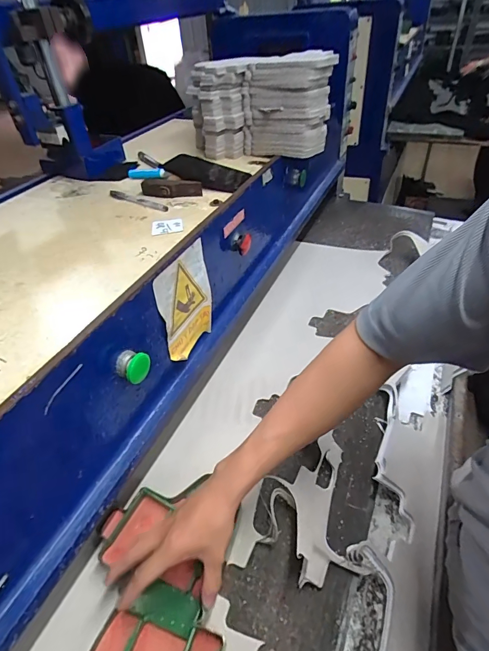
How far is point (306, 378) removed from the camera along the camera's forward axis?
459 mm

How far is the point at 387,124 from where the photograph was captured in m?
1.784

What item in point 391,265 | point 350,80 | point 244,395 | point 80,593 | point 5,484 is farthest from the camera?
point 350,80

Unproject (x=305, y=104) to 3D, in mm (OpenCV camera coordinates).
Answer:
(115, -414, 718)

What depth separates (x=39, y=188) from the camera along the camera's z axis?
76.3 cm

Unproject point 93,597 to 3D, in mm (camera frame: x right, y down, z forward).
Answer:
(-193, 349, 491)

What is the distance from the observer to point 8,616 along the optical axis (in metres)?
0.386

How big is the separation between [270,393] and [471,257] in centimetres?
45.9

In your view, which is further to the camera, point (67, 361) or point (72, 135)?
point (72, 135)

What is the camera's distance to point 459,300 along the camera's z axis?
0.341 metres

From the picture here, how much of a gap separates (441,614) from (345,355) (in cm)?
34.7

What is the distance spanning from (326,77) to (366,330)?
54.3 cm

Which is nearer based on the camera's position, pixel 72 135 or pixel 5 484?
pixel 5 484

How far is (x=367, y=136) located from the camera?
176.8cm

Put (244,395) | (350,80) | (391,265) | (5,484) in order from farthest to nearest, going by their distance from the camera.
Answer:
(350,80) > (391,265) > (244,395) > (5,484)

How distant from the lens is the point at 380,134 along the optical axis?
5.817ft

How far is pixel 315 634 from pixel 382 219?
3.607 feet

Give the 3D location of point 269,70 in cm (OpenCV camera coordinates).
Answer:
(4.7, -47.5, 71.1)

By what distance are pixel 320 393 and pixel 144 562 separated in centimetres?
28.0

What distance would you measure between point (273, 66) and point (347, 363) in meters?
0.586

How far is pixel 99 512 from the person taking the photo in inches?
18.72

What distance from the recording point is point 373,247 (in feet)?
3.552

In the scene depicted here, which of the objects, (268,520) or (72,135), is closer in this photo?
(268,520)
